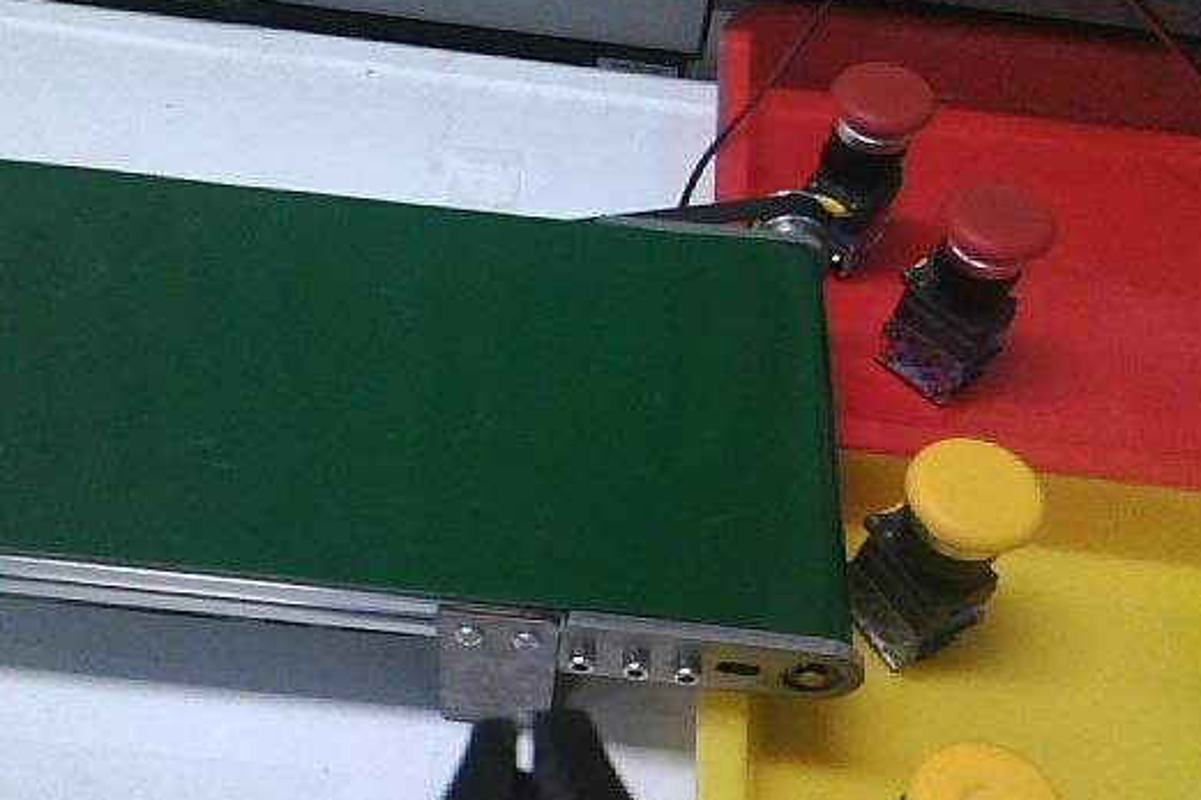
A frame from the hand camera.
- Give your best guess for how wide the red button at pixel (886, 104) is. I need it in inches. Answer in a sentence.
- The real-world width of the red button at pixel (886, 104) is close to 1.4 inches.
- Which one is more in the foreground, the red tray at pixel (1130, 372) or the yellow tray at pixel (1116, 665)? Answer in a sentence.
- The red tray at pixel (1130, 372) and the yellow tray at pixel (1116, 665) differ in depth, and the closer of them is the yellow tray.
